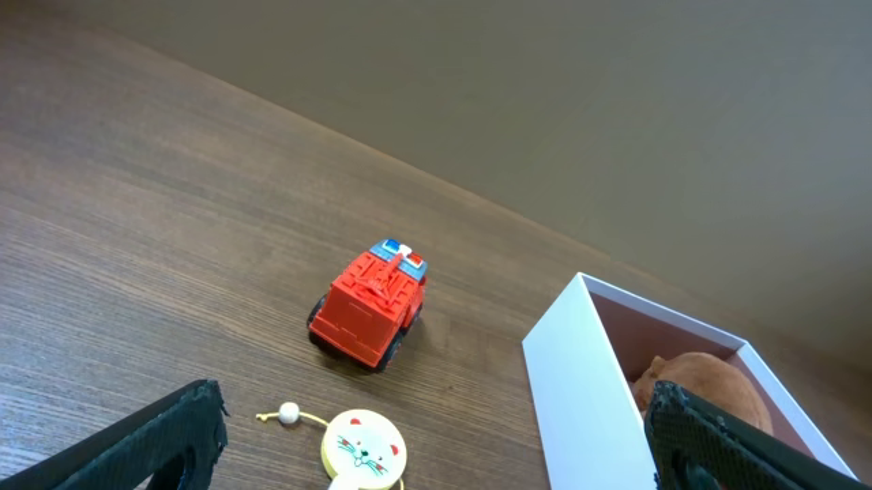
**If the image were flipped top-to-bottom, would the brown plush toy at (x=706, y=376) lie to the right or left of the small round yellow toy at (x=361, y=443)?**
Right.

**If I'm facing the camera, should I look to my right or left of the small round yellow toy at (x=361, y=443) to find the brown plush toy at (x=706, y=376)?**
Left.

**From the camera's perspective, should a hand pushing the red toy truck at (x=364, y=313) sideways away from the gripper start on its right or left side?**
Right.

